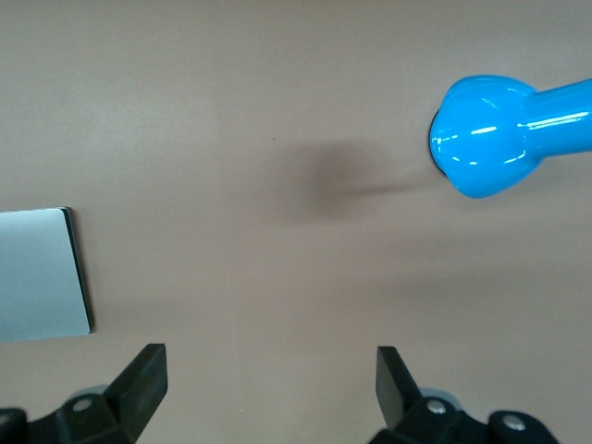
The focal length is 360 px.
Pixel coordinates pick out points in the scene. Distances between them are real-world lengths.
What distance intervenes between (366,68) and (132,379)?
1.735 feet

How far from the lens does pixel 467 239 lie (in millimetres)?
583

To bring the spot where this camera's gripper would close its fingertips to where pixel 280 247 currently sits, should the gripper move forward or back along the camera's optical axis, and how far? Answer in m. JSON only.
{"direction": "forward", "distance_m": 0.412}

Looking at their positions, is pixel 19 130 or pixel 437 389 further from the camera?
pixel 437 389

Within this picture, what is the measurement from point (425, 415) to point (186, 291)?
0.533m

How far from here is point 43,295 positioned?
0.568m

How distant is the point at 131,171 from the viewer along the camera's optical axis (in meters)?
0.550

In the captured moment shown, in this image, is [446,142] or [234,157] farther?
[234,157]

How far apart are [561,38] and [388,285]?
45.9 centimetres

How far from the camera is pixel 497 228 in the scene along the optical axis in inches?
22.90

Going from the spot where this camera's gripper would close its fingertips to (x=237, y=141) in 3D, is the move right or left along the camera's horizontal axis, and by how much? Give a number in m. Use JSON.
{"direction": "left", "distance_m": 0.083}

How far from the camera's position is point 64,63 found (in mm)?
522

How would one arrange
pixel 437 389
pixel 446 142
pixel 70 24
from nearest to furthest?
pixel 446 142 < pixel 70 24 < pixel 437 389

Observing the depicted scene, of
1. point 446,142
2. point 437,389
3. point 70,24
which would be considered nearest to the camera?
point 446,142

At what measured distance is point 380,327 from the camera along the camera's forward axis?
0.603 meters

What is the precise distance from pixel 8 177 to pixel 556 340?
939mm

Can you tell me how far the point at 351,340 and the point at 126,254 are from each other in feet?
1.297

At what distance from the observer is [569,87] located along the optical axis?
0.900 ft

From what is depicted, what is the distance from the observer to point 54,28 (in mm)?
514

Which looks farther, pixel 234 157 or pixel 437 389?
pixel 437 389

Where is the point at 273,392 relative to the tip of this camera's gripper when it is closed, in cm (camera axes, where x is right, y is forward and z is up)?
(-3.2, 45.3, -23.3)

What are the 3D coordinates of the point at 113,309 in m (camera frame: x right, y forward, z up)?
(-0.304, 0.584, -0.141)

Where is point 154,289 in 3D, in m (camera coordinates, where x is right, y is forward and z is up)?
(-0.233, 0.581, -0.107)

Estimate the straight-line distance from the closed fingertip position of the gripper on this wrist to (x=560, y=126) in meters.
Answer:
0.273

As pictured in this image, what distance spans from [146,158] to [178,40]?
0.594 feet

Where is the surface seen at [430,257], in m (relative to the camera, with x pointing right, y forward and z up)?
(0.217, 0.586, -0.056)

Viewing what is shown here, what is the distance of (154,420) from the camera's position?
2.029ft
